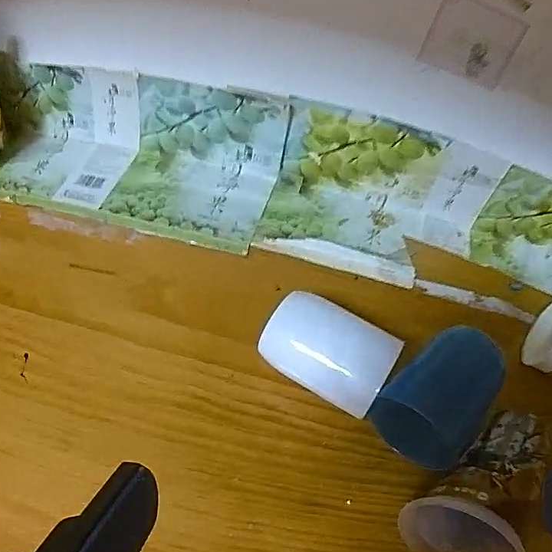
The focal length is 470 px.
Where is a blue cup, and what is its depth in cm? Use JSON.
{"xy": [431, 409], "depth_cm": 30.4}
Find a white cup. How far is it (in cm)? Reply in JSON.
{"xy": [329, 350], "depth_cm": 31.5}
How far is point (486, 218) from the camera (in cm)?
46.6
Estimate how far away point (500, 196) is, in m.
0.44
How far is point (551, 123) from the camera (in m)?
0.36
